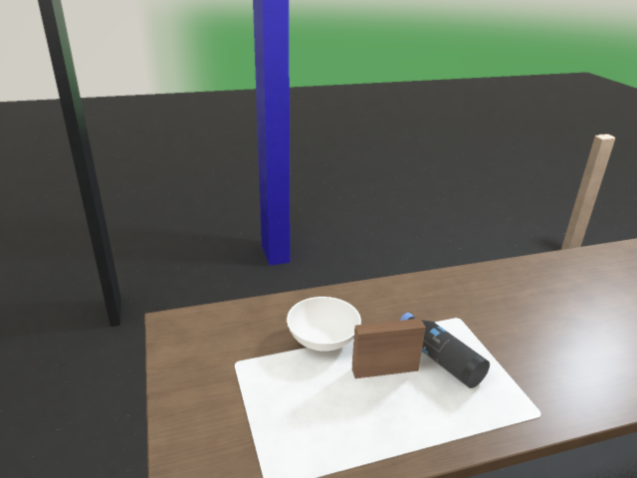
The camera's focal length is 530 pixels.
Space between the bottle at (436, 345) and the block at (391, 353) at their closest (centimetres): 1.7
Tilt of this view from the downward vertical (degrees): 60
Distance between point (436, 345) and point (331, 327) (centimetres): 21.7
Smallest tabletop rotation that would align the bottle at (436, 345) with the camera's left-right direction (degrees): 54
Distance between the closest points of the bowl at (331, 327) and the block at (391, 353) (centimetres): 2.8
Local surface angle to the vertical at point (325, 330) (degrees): 89
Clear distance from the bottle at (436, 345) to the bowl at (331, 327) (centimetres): 8.3
